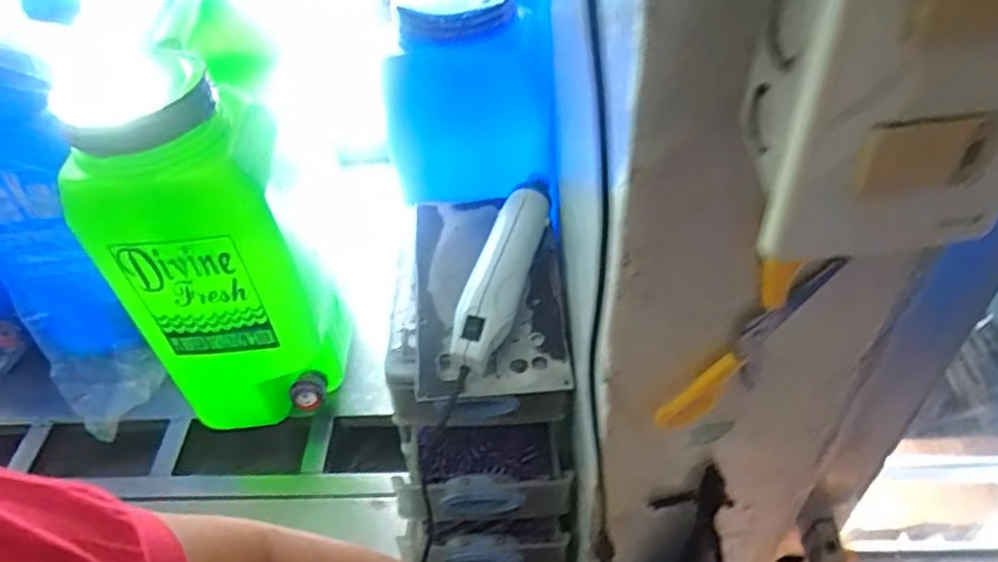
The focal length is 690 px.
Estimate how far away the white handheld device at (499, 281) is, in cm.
58.5
